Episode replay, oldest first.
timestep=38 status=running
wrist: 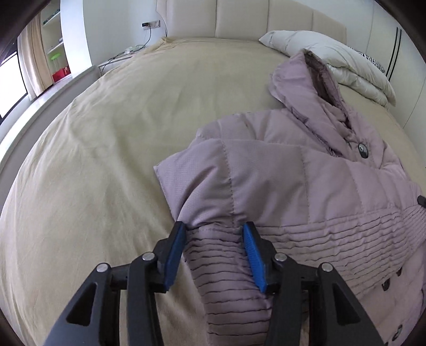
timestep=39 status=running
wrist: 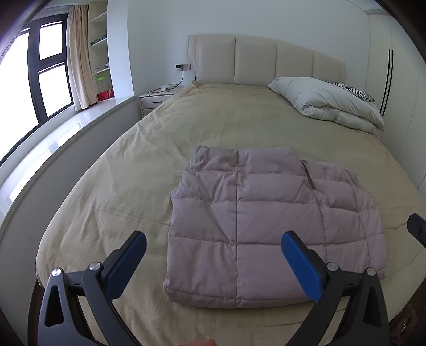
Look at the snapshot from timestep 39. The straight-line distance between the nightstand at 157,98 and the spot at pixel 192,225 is 171.2 cm.
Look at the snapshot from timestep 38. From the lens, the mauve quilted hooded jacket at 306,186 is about 12.4 cm away.
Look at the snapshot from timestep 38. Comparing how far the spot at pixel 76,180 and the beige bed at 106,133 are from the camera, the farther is the beige bed at 106,133.
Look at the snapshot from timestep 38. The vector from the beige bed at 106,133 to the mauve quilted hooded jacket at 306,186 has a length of 25.1 cm.
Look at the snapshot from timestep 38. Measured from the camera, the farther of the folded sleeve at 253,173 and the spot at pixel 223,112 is the spot at pixel 223,112.
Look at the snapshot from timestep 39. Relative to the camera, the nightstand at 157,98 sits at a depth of 152.5 cm.
